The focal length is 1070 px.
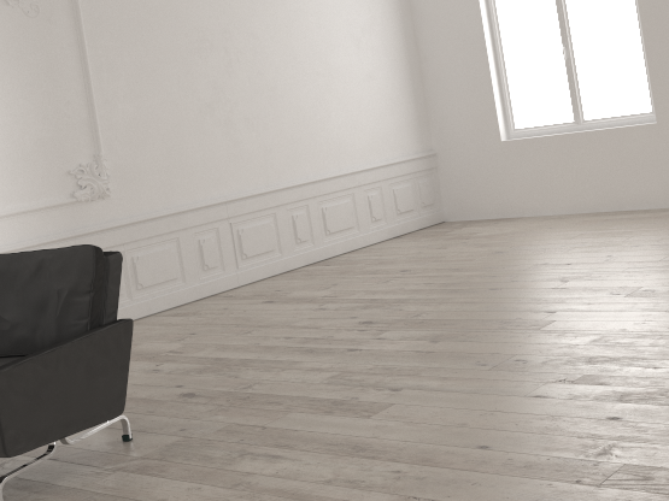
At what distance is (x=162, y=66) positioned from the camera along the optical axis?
8966 mm

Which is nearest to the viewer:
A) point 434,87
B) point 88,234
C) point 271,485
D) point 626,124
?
point 271,485

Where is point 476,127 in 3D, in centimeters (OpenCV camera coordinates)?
(154, -134, 1148)

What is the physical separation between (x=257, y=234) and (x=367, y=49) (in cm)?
259

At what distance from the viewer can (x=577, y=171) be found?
10.8 metres

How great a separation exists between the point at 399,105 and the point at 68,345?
7263mm

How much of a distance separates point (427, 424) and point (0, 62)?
4.70 m

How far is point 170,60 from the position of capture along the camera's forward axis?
29.6 feet

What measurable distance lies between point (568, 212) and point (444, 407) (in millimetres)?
6404

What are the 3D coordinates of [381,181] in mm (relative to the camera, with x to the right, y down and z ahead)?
(493, -727, 11161)

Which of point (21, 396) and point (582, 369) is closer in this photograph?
point (21, 396)

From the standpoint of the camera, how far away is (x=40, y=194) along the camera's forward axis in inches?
317

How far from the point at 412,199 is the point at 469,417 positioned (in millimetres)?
6899

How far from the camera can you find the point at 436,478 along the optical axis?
161 inches

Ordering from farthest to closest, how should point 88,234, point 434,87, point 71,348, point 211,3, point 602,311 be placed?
1. point 434,87
2. point 211,3
3. point 88,234
4. point 602,311
5. point 71,348

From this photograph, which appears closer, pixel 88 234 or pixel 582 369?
pixel 582 369

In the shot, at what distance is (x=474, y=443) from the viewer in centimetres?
442

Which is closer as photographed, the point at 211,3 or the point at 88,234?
the point at 88,234

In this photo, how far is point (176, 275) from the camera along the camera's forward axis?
9026 mm

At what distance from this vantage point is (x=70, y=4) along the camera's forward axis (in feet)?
27.1

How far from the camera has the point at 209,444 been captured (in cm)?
498

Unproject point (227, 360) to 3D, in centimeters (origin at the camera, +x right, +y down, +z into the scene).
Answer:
(-66, 67, 667)

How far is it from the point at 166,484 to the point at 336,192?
20.7 ft
